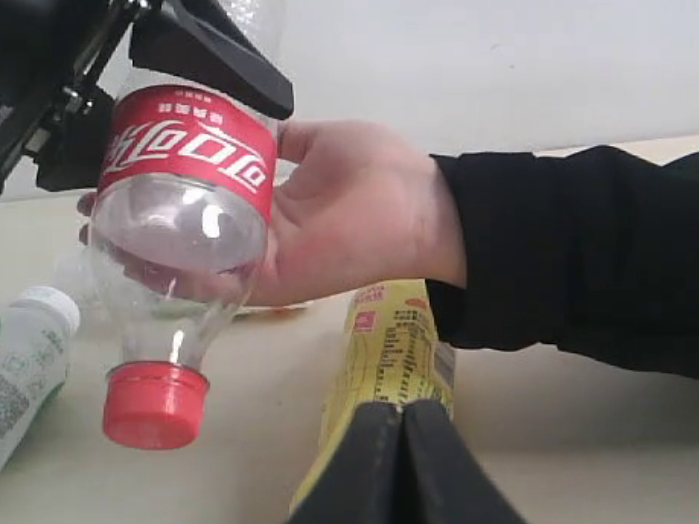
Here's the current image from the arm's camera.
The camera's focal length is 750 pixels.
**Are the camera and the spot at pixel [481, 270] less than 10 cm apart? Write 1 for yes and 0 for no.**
0

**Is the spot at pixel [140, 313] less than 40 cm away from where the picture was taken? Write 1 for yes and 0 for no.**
1

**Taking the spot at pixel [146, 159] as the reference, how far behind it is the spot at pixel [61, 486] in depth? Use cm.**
About 15.7 cm.

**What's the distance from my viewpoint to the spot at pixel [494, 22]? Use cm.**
About 62.0 cm.

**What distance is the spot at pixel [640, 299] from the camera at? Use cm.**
About 28.5 cm.

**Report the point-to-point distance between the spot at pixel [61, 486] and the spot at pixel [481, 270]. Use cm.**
About 25.3 cm.

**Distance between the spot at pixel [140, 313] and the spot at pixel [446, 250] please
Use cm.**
About 11.8 cm.

